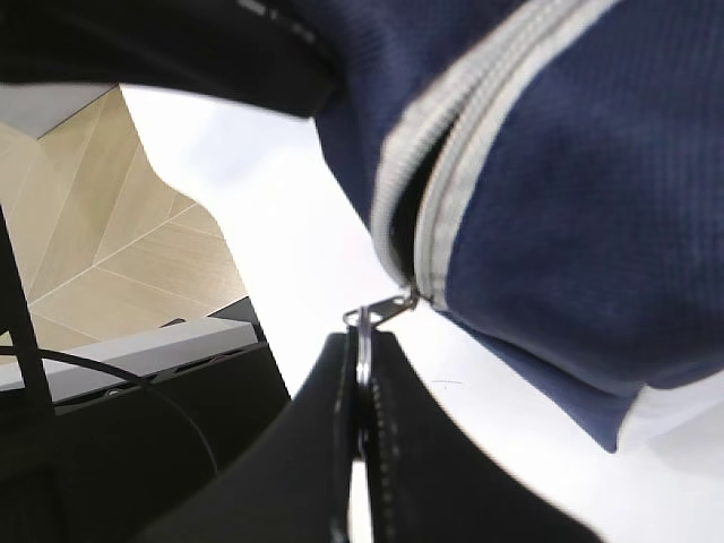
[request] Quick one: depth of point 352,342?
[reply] Roughly 0.4 ft
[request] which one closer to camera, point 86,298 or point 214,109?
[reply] Point 214,109
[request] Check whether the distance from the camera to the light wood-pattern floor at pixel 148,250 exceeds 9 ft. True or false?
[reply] False
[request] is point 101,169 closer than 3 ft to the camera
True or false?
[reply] False
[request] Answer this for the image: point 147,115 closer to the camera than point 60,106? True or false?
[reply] True
